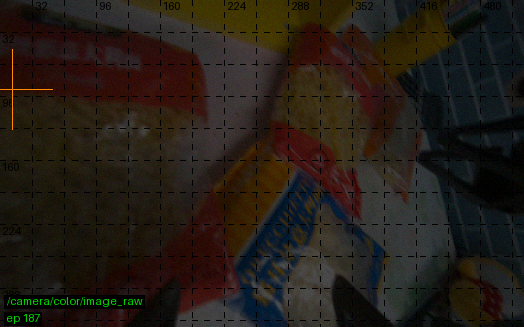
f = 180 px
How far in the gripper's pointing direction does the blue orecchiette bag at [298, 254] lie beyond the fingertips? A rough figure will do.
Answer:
~2in
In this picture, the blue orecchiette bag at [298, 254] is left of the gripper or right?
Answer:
right
